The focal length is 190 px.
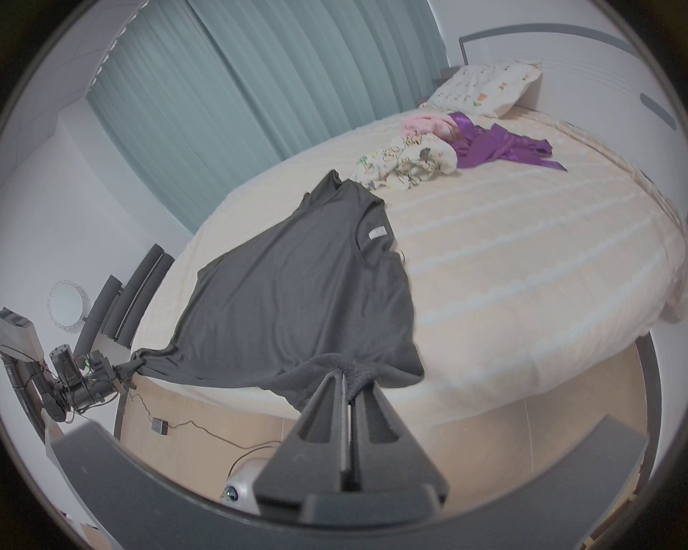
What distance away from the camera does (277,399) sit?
0.22m

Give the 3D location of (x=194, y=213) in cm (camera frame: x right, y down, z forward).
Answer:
(-190.5, -78.0, 190.7)

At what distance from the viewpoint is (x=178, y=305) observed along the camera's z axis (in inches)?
19.63

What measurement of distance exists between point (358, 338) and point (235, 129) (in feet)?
6.47

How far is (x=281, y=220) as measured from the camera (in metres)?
0.52

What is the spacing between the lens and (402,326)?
0.20 meters

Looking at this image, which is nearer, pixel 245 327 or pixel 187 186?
pixel 245 327

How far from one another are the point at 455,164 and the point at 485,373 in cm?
38.0

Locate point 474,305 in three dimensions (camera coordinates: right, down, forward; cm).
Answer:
(15.4, 3.6, 18.9)

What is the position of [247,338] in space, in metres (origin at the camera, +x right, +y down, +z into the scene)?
(-0.168, 0.111, 0.293)

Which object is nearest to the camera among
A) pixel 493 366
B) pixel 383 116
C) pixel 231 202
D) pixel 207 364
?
pixel 493 366

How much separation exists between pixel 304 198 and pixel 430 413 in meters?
0.58

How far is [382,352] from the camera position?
0.19 metres

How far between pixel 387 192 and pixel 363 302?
0.28 metres

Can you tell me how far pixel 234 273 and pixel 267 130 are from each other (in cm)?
155.8

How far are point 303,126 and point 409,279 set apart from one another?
5.542 feet

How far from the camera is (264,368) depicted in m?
0.24

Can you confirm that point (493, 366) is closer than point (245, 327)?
Yes

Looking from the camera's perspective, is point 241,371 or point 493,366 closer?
point 493,366

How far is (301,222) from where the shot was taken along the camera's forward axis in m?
0.45

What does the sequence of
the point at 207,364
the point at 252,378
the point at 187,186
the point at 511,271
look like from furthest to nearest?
1. the point at 187,186
2. the point at 207,364
3. the point at 252,378
4. the point at 511,271

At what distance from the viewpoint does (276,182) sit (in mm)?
865

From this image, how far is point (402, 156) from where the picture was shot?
34.9 cm
